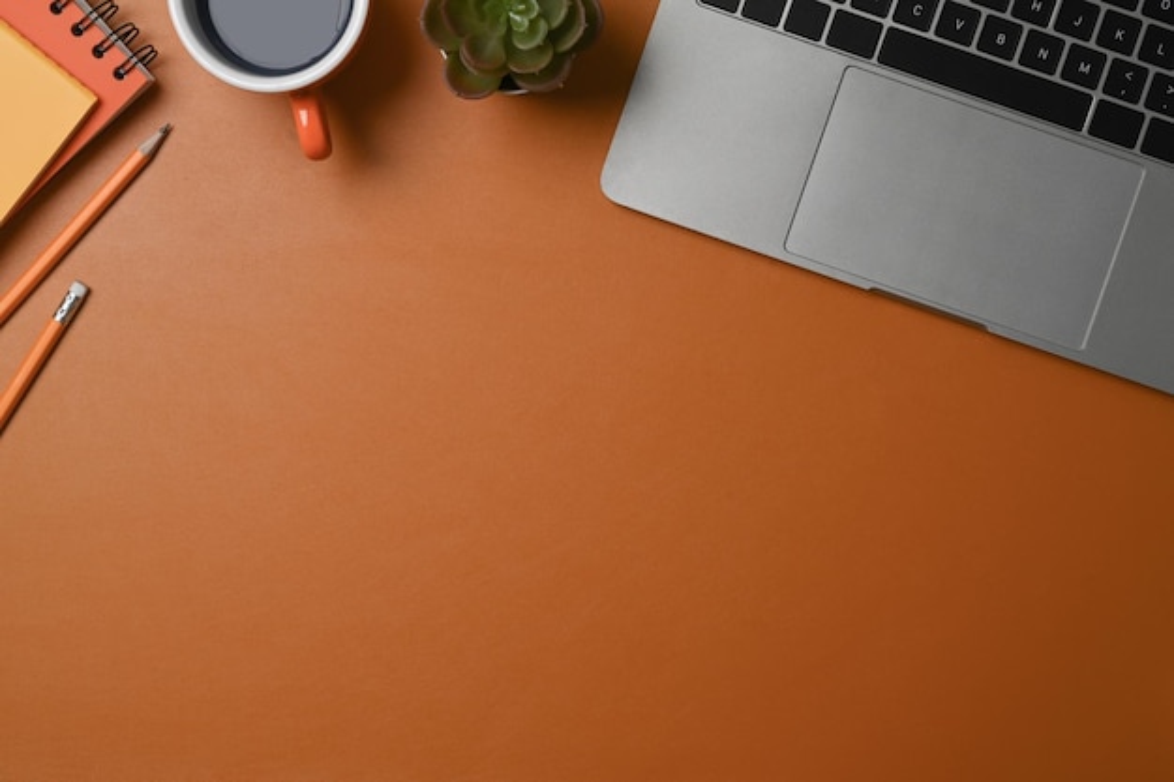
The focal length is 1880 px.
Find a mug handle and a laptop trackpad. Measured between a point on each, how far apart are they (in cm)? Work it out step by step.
Mug handle: pixel (310, 122), depth ≈ 77.9 cm
Laptop trackpad: pixel (963, 209), depth ≈ 81.6 cm
Difference in the image plane ≈ 28.0 cm
Depth difference = 81.6 - 77.9 = 3.7 cm
Distance = √(difference in the image plane² + depth difference²) = √(28.0² + 3.7²) = 28.2 cm
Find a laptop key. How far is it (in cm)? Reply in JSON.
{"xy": [985, 79], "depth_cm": 80.5}
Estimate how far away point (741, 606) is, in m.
0.856
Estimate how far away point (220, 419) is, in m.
0.850
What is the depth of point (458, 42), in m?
0.774
